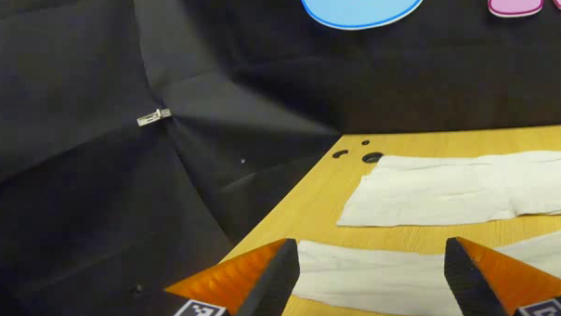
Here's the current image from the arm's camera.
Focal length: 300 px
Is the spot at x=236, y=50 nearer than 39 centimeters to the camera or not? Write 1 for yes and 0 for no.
0

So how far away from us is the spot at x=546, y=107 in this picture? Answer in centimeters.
Approximately 46.1 centimeters

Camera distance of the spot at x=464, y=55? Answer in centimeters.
Approximately 48.2 centimeters

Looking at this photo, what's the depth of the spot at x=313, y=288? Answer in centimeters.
Approximately 39.1 centimeters

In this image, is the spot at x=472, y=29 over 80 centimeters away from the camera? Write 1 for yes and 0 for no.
0

